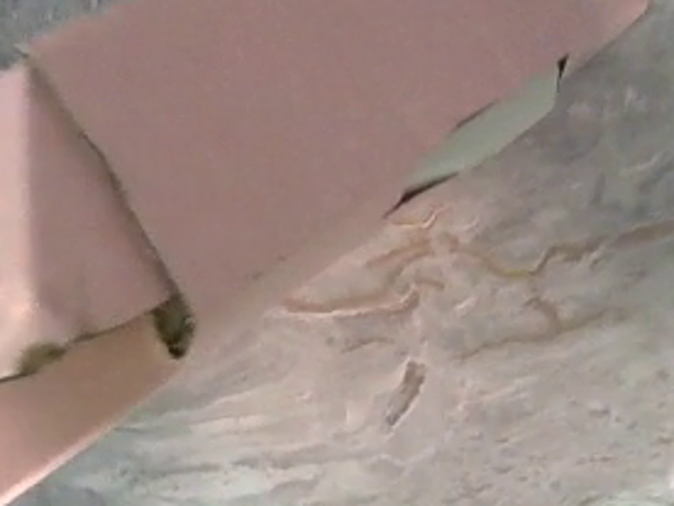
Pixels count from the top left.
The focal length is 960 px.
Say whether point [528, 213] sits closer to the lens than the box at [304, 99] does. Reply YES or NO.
NO
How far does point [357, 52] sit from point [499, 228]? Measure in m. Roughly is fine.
0.11
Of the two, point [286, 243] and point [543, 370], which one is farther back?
point [543, 370]
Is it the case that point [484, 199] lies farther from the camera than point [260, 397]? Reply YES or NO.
NO
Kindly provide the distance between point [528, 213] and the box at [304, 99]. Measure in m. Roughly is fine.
0.12
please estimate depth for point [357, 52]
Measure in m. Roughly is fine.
0.11
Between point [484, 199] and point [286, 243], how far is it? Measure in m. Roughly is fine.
0.13
